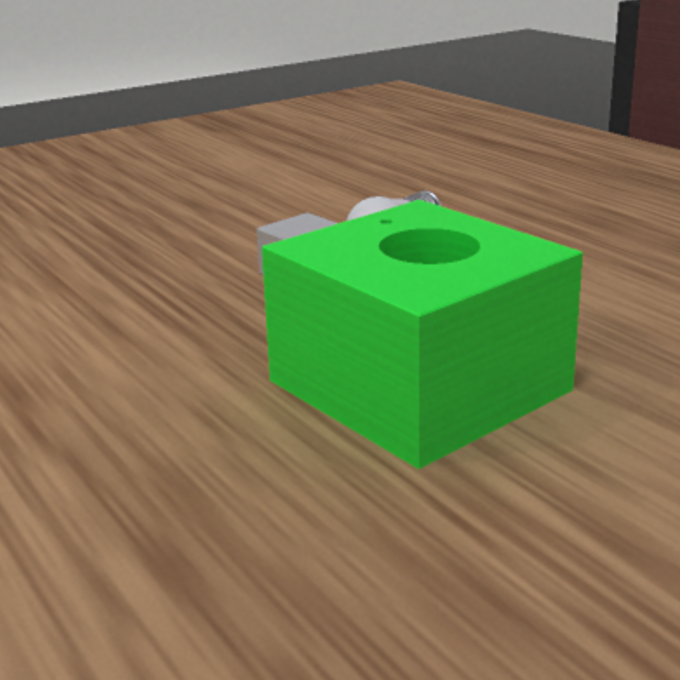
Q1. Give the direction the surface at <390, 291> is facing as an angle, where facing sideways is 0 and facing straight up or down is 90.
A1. 88 deg

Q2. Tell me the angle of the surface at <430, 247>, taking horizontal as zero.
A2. 90 deg

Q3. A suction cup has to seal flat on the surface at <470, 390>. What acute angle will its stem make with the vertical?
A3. 90 deg

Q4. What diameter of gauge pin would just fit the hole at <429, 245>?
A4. 1.2 in

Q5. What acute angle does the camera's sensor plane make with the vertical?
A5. 26 deg

